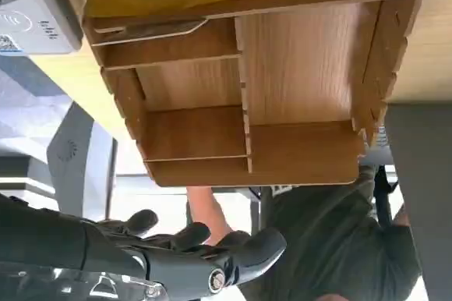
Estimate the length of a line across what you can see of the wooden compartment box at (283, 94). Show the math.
Physical size ≈ 20.2 cm
Edges: (121, 112), (393, 82)
Apparent size = sqrt((393 - 121)^2 + (112 - 82)^2) = 274 px
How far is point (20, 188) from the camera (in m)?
3.08
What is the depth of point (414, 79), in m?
0.38
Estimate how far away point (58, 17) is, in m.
0.27
